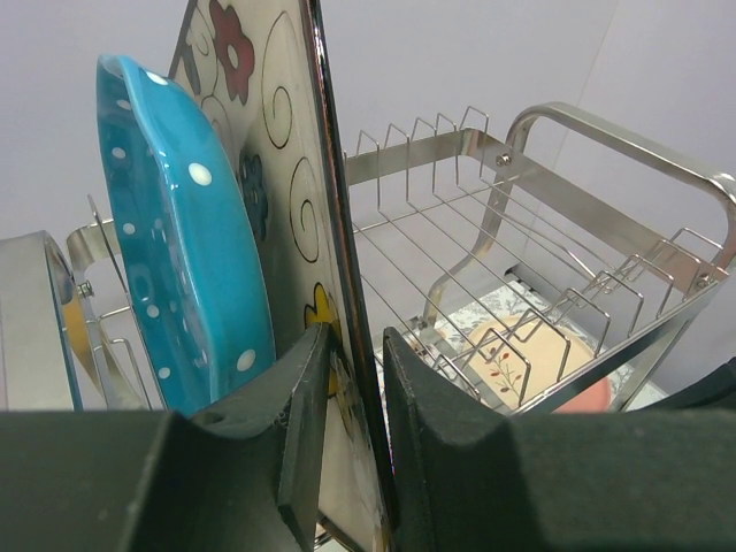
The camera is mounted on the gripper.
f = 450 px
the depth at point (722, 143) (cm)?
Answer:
53.1 cm
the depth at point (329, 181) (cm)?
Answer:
11.3 cm
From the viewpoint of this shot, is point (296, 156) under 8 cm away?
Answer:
no
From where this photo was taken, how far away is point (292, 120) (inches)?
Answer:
5.1 in
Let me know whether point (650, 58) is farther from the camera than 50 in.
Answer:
no
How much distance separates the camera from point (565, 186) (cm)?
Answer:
37.1 cm
